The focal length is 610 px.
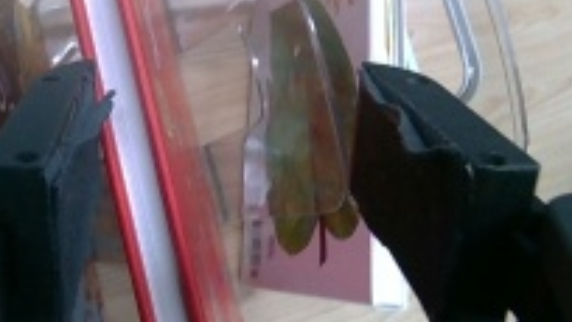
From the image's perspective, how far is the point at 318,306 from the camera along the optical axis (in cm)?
38.7

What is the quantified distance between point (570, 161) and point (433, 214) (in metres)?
0.479

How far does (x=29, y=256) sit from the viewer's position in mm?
73

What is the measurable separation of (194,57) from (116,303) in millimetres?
149

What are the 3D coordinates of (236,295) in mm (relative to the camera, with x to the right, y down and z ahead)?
(-30, 77, 360)

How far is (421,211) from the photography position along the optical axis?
0.090 metres

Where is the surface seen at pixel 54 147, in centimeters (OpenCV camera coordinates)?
(-2.9, -0.2, 7.4)

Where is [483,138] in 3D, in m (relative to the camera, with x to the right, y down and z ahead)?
(0.025, -0.003, 0.086)

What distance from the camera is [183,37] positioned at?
346mm

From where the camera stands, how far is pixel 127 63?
0.370 feet

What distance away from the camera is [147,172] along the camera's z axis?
0.362 feet

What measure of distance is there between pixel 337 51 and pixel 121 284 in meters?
0.166

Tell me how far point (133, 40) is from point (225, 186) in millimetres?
248

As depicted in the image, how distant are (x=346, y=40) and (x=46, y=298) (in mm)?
220

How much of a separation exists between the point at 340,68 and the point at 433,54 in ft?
0.676

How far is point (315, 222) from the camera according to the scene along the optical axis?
0.283 meters

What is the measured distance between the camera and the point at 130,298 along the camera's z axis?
325 millimetres

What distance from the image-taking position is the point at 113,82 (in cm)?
10.5
